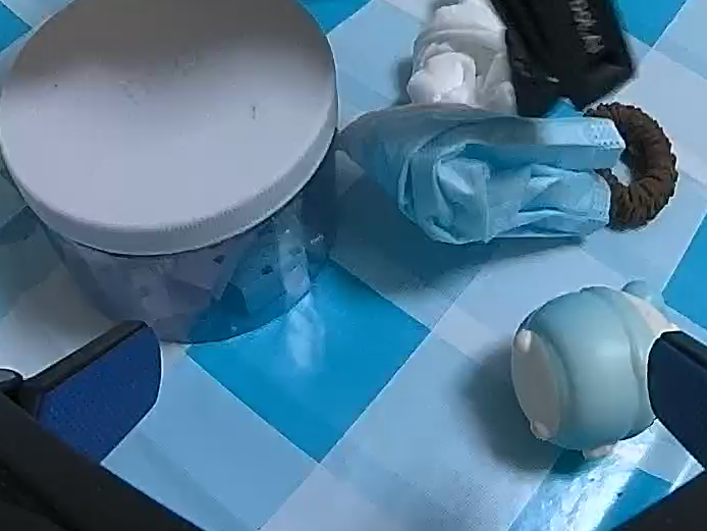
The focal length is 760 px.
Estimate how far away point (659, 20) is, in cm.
34.4
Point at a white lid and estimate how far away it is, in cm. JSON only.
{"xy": [169, 109], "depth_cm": 19.9}
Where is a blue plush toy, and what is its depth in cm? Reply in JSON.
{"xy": [583, 349], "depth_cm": 19.6}
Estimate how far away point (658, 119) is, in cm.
30.5
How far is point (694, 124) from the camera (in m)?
0.30
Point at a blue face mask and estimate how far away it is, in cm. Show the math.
Location: (470, 173)
Endpoints: (473, 243), (483, 110)
Size in the image = √((483 − 473)² + (243 − 110)²) = 133 px
Real size ≈ 3.9 cm
Depth = focal length × real size / size in the image = 760 × 3.9 / 133 = 22.3 cm
